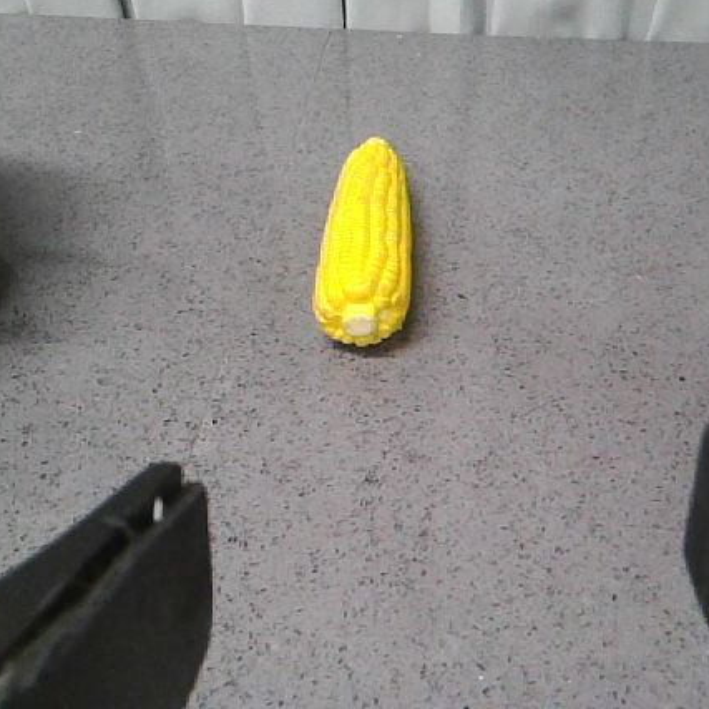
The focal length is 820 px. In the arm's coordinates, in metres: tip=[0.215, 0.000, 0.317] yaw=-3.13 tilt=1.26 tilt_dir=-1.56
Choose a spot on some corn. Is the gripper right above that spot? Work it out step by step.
Corn: pixel (361, 298)
Spot straight below the gripper: below the picture
Error right in the picture ≈ -0.039 m
Error up in the picture ≈ 0.242 m
Picture right, in the arm's axes = (cos(yaw), sin(yaw)) = (cos(-3.13), sin(-3.13)) = (-1.000, -0.012)
Picture up, in the arm's axes = (-sin(yaw), cos(yaw)) = (0.012, -1.000)
Move = error right × picture right + error up × picture up = -0.039 × (-1.000, -0.012) + 0.242 × (0.012, -1.000) = (0.042, -0.242) m
New position = tip + move = (0.215, 0.000) + (0.042, -0.242) = (0.257, -0.242) m
Distance to move = √(0.042² + (-0.242)²) = 0.246 m
Lined up (within 0.02 m)? 0.246 ≥ 0.02, so no
